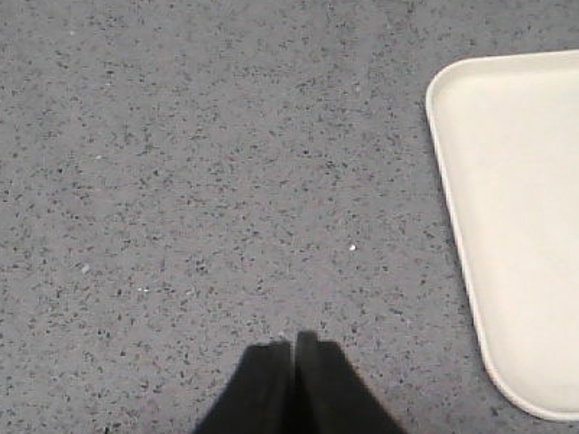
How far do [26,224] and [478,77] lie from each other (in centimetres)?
28.1

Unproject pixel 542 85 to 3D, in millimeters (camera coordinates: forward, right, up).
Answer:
(436, 155, 80)

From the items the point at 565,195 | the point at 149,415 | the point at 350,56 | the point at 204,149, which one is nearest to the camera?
the point at 149,415

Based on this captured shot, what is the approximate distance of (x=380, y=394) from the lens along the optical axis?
1.116 ft

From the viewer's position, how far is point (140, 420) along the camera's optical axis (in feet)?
1.10

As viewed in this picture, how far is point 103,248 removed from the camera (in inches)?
15.25

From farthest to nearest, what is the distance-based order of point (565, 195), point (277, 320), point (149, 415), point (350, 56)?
point (350, 56) → point (565, 195) → point (277, 320) → point (149, 415)

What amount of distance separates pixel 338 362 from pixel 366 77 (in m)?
0.36

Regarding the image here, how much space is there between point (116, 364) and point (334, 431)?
283 millimetres

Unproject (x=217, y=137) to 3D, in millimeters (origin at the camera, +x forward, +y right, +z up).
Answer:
(426, -43, 48)

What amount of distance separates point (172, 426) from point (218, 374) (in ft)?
0.11

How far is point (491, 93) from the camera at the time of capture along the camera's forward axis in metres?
0.43

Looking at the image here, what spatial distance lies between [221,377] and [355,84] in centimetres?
20.4

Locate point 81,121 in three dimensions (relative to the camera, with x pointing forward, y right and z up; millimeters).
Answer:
(435, -127, 58)

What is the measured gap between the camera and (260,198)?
0.40m

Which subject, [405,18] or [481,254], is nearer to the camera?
[481,254]

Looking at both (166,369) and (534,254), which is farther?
(534,254)

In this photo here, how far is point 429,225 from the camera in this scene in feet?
1.28

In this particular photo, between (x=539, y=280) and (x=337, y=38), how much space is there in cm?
20.5

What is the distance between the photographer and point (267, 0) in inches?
19.22

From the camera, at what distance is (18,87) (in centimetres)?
45.2

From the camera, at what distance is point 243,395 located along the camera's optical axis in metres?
0.10
